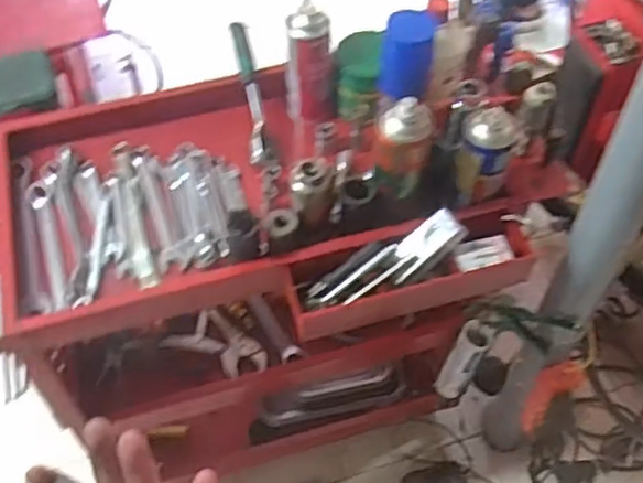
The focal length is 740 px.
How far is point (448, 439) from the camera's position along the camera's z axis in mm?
1432

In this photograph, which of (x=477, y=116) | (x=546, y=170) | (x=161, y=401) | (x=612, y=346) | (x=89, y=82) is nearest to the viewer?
(x=477, y=116)

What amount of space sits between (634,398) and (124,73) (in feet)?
4.463

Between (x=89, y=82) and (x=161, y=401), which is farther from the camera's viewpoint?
(x=89, y=82)

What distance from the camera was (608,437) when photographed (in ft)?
4.684

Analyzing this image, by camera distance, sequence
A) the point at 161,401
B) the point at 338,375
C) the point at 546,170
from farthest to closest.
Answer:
1. the point at 338,375
2. the point at 161,401
3. the point at 546,170

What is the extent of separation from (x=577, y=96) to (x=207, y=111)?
0.763m

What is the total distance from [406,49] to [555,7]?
1.351 m

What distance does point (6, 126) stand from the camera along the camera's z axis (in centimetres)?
101.9

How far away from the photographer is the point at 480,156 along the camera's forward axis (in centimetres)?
88.2

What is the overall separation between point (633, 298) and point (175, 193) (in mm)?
826

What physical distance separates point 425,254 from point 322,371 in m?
0.598

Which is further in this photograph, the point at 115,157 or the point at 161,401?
the point at 161,401

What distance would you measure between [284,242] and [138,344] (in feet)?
1.288

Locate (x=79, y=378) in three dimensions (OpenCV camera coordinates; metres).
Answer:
(-0.373, 0.211, 1.141)

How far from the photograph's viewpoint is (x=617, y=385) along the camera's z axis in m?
1.542

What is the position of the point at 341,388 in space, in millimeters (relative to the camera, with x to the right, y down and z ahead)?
(39, 282, 1428)

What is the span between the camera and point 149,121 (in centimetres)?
105.4

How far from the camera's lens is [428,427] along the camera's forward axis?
1448 millimetres

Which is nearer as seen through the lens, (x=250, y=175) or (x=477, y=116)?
(x=477, y=116)

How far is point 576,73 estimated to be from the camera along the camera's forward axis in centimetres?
142.1

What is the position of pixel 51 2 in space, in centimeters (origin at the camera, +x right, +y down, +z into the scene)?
(-47.7, -42.1, 129.6)

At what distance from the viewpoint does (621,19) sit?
140.4 centimetres
